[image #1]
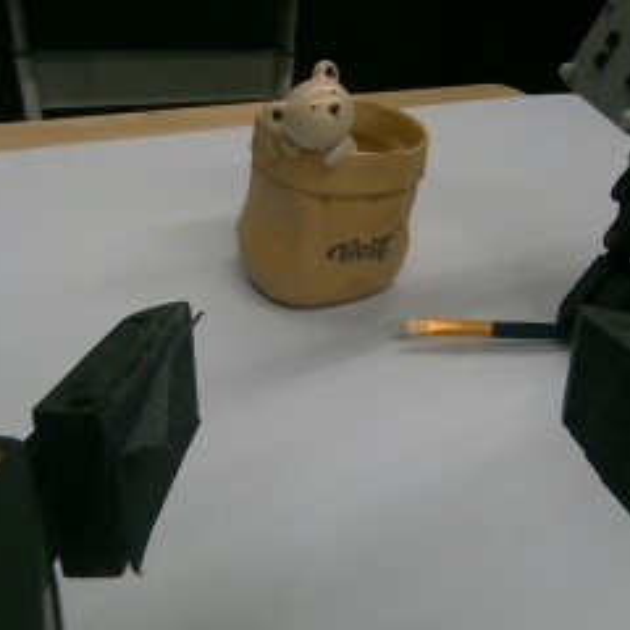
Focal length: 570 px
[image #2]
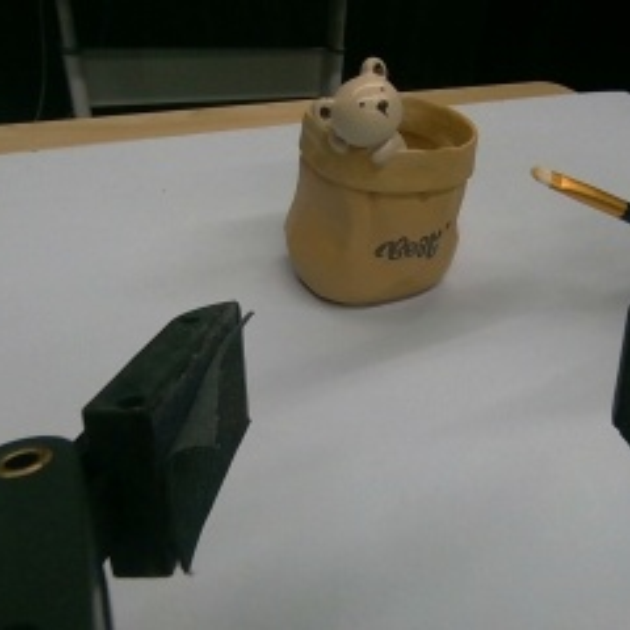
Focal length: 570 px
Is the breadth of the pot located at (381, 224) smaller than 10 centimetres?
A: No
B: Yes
B
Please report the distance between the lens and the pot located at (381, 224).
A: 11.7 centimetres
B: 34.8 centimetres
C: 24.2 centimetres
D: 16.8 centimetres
C
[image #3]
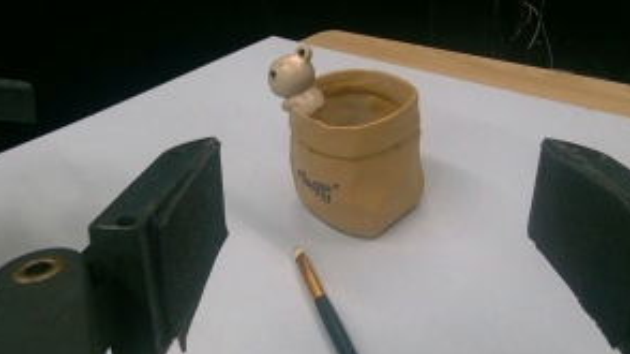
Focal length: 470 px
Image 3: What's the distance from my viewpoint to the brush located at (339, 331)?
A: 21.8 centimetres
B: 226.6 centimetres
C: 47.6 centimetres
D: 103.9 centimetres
A
